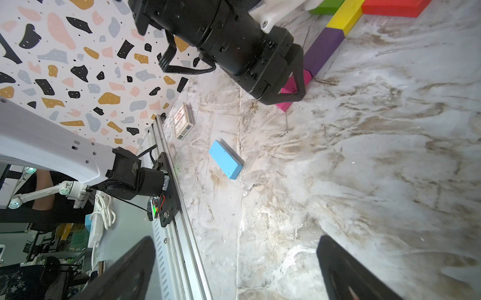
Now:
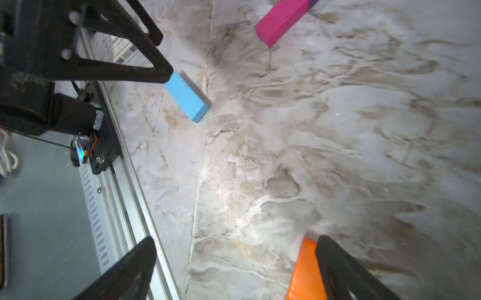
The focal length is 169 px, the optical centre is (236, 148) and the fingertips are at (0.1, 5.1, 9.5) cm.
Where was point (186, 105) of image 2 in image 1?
[224, 166]
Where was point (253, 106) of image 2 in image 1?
[277, 162]
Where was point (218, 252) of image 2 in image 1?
out of view
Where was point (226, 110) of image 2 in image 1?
[256, 167]
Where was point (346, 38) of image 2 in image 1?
[349, 95]
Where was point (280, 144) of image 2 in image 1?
[305, 194]
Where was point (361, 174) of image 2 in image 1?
[390, 222]
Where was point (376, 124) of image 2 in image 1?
[395, 169]
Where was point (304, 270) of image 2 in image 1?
out of view
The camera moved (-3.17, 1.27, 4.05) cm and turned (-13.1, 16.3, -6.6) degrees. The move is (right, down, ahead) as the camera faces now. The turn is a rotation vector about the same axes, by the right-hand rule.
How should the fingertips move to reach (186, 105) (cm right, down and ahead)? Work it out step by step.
In image 1: (224, 166)
Lens distortion: small, but non-square pixels can throw off triangulation
Estimated depth ≈ 23.4 cm
Right of the camera ≈ -7.0 cm
Down from the camera ≈ -5.6 cm
From the fingertips = (right, down, depth) - fingertips = (-7.0, -5.6, 23.4) - (0.1, 5.1, 9.5) = (-7.1, -10.7, 13.9) cm
Between the fingers? no
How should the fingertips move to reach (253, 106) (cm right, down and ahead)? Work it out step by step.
In image 1: (277, 162)
Lens distortion: small
Without the rotation = (277, 162) rotated by (13.1, -16.3, 6.6) degrees = (229, 125)
Disparity in x = 229 - 253 = -24 px
Pixels from centre = 229 - 236 = -7 px
Depth = (focal length × move right - pixels from centre × move ahead) / disparity = (169 × (-3.17) - (-7) × 4.05) / (-24) = (-535.73 - (-28.35)) / (-24) = -507.38 / (-24) = 21.1 cm
Right of the camera ≈ 2.0 cm
Down from the camera ≈ -5.0 cm
From the fingertips = (right, down, depth) - fingertips = (2.0, -5.0, 21.1) - (0.1, 5.1, 9.5) = (1.9, -10.1, 11.6) cm
Between the fingers? no
